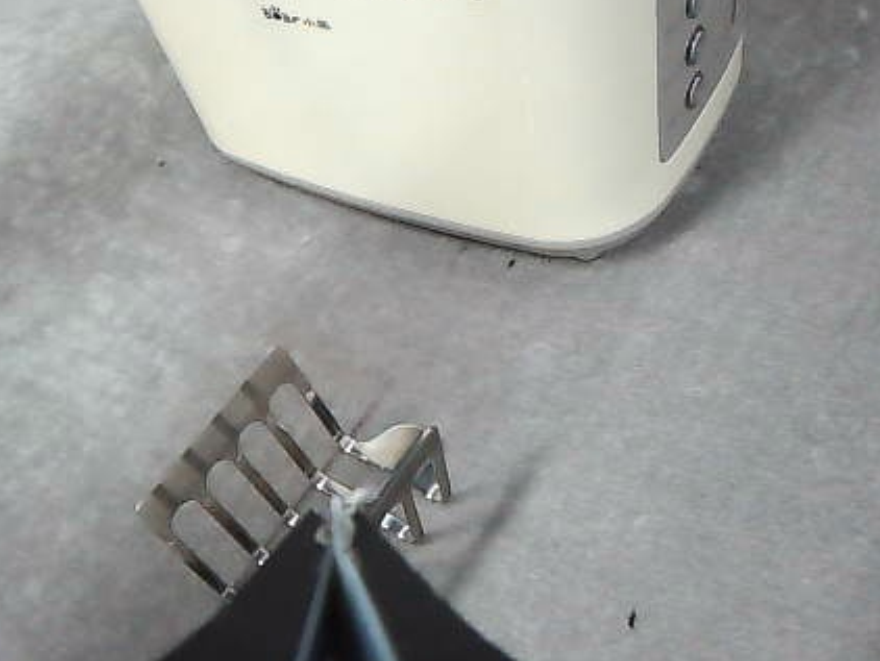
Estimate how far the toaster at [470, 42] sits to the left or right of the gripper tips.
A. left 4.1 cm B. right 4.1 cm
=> B. right 4.1 cm
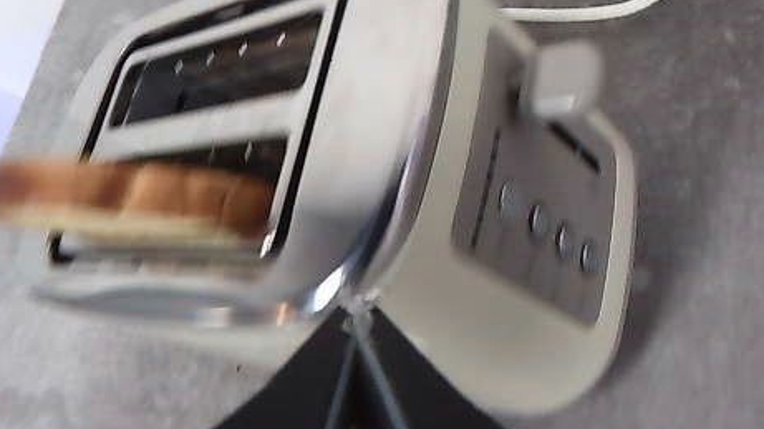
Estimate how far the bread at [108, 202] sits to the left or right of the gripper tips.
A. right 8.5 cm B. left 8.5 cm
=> B. left 8.5 cm
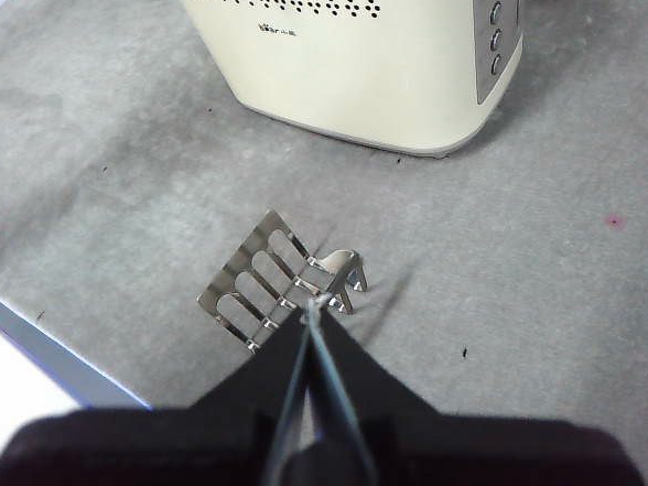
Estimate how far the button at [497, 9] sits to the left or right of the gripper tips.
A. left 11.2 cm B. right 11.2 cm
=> B. right 11.2 cm
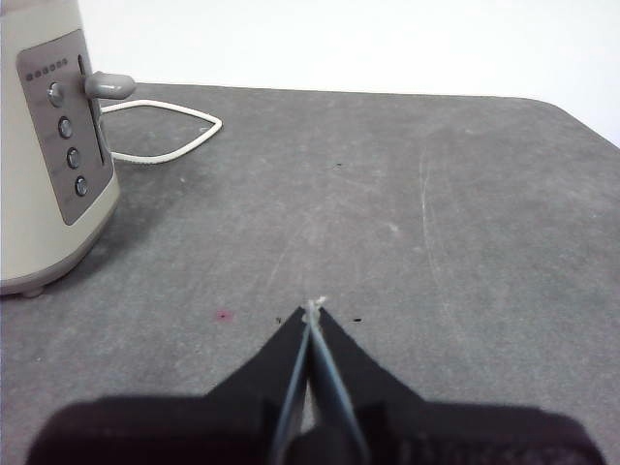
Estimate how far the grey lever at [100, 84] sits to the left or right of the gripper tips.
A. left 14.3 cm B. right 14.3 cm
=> A. left 14.3 cm
